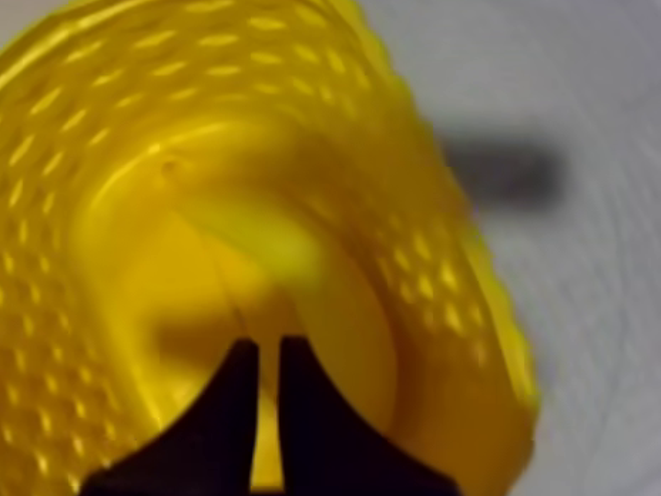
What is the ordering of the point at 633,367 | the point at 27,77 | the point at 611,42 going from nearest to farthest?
the point at 27,77, the point at 633,367, the point at 611,42

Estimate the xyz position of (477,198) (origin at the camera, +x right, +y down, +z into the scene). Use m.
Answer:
(0.070, -0.023, 0.257)

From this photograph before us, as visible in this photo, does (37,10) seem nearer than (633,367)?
No

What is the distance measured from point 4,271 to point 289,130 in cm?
14.4

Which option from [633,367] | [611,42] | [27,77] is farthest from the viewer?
[611,42]

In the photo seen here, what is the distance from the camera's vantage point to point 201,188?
0.863 feet

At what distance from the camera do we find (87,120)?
228 mm

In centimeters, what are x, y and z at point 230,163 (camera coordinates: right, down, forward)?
(-4.8, -4.1, 26.3)

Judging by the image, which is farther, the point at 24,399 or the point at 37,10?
the point at 37,10

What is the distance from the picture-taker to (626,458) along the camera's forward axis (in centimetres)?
23.4

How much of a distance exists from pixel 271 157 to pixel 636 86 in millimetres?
199

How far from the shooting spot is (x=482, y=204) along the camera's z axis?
25.6cm

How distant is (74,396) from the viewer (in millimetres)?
218

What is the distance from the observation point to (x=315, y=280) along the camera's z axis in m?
0.254

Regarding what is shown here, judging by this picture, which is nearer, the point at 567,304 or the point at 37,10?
the point at 567,304

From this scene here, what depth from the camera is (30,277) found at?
227 millimetres

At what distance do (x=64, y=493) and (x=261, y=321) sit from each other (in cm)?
11.8

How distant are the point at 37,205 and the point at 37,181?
0.49 inches

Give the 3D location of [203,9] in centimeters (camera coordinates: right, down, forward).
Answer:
(-4.6, -9.0, 19.0)

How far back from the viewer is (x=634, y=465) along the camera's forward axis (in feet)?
0.764

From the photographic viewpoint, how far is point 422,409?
9.06 inches

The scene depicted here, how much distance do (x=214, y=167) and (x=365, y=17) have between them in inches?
4.43
